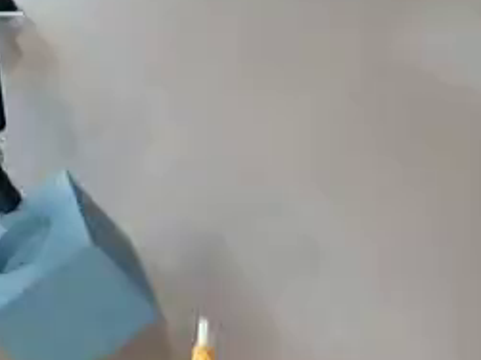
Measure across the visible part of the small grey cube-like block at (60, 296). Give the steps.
Physical span ≈ 11.3 cm
Edges: (3, 217), (104, 357)
Apparent span = √((104 - 3)² + (357 - 217)²) = 173 px
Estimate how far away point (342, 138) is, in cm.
50.8
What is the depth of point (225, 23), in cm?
69.6
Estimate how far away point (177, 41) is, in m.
0.724
